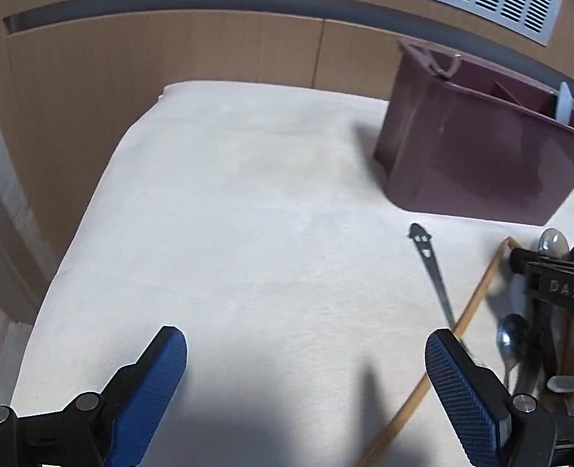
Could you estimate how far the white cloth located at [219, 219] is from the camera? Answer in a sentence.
It's 21.7cm away.

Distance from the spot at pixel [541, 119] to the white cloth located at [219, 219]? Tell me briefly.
Around 22.7cm.

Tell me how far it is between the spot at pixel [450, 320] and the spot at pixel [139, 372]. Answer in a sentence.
The distance is about 16.9cm.

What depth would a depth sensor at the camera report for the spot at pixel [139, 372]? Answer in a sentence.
Its depth is about 8.5cm.

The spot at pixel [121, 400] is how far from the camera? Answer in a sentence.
Its depth is about 7.3cm.

